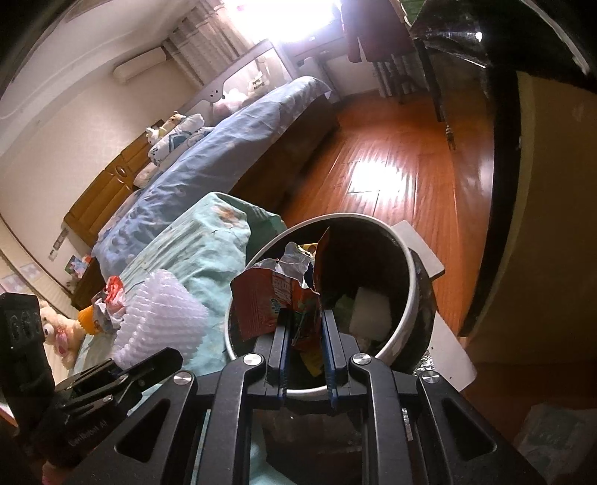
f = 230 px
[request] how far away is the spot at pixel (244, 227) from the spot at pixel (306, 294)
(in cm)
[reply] Roughly 34.6 centimetres
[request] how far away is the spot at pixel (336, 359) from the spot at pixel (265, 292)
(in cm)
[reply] Roughly 5.2 centimetres
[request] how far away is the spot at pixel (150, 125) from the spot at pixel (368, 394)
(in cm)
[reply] Roughly 339.2 centimetres
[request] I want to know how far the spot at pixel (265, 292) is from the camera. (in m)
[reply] Roughly 0.115 metres
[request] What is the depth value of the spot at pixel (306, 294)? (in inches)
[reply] Roughly 4.0 inches
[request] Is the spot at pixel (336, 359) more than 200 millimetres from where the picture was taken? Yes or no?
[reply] No
